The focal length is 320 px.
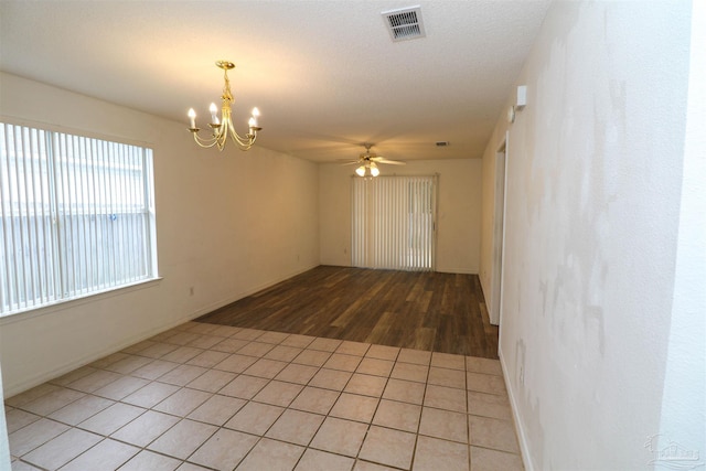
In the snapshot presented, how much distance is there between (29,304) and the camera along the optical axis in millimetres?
2752

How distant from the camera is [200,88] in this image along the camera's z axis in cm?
288

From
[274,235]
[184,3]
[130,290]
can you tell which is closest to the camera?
[184,3]

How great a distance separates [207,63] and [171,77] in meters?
0.50

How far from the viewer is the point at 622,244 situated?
830 mm

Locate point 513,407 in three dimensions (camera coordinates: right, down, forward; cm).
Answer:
(112, 120, 226)

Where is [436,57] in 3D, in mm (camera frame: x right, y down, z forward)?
(587, -1251, 2289)

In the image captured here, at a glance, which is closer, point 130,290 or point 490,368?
point 490,368

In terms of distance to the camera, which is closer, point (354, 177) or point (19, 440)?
point (19, 440)

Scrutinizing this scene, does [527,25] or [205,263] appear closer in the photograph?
[527,25]

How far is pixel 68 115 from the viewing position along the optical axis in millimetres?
2982

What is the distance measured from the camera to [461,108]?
11.4ft

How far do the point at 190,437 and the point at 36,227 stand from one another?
2230mm

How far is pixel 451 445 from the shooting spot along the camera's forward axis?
6.66 ft

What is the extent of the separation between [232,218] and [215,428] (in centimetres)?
333

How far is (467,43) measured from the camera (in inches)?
82.4

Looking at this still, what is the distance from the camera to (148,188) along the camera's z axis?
376cm

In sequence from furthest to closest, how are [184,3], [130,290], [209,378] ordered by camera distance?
[130,290], [209,378], [184,3]

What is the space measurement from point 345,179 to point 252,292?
368 cm

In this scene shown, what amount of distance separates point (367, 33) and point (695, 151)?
5.97 feet

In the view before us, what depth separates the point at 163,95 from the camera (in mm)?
3061

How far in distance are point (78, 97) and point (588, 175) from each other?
4051 mm

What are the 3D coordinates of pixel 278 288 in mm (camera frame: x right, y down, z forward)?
(-1352, 961, 5898)
